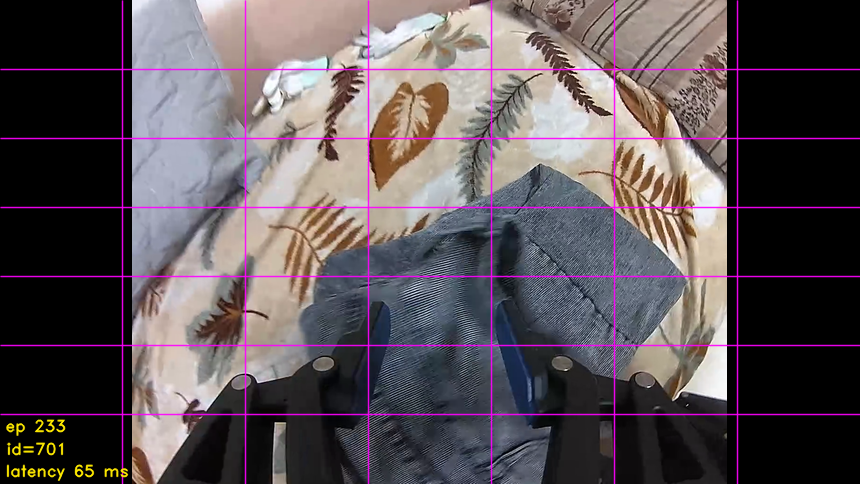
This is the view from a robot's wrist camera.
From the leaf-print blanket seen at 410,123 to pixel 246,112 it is 336 millimeters.
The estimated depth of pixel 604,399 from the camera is 59 millimeters.
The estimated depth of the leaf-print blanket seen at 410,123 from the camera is 347 millimeters.
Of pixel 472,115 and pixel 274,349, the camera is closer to pixel 274,349.
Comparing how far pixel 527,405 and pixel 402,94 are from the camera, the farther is pixel 402,94.
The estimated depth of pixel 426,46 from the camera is 417 millimeters.
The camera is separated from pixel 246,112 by 418 millimeters.
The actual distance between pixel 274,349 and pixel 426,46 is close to 502 millimeters.
